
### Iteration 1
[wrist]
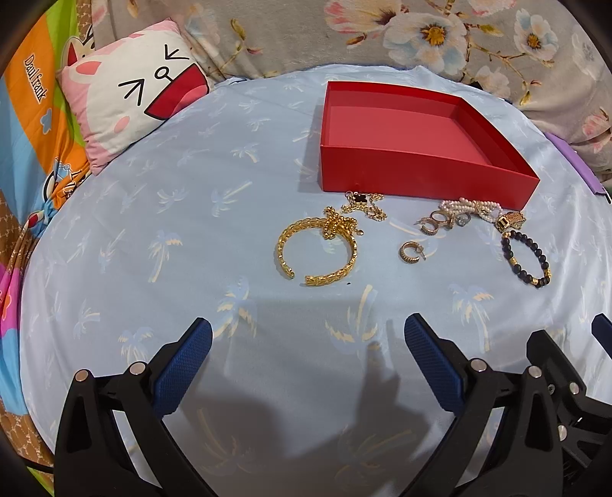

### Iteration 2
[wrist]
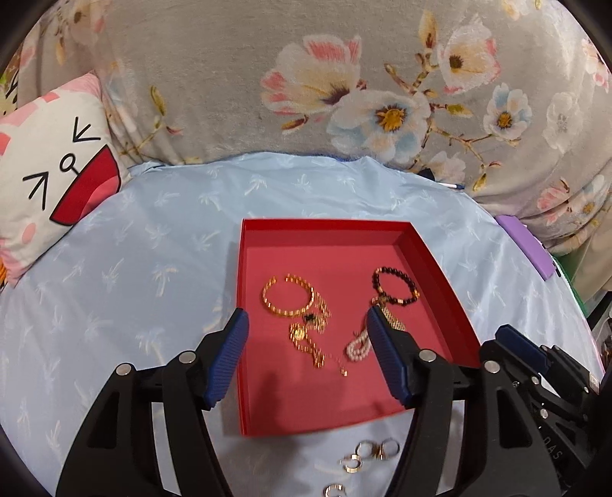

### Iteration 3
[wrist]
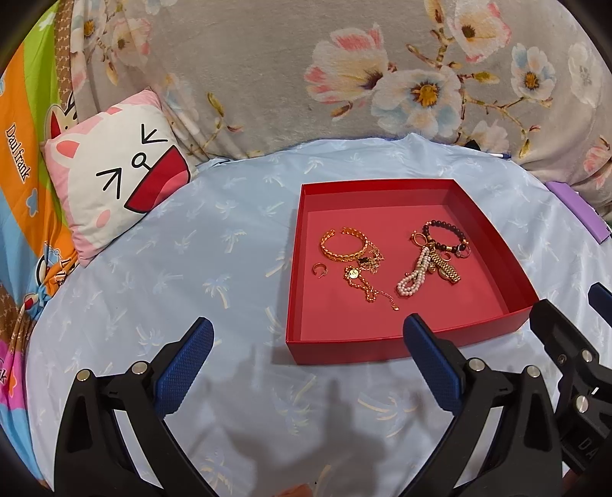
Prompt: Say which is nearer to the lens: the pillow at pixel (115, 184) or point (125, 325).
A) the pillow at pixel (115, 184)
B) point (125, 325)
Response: B

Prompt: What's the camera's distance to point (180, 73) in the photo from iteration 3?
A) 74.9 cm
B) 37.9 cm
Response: B

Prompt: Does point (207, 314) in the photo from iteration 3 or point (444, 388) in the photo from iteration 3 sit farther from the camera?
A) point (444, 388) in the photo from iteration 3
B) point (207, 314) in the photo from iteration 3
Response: B

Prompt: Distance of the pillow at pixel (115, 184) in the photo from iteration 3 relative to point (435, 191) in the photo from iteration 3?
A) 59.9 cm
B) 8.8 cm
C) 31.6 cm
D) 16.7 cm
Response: A

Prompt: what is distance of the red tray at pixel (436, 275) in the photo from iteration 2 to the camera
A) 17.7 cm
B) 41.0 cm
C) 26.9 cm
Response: C

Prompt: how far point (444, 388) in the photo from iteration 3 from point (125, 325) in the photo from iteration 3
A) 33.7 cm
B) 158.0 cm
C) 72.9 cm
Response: A

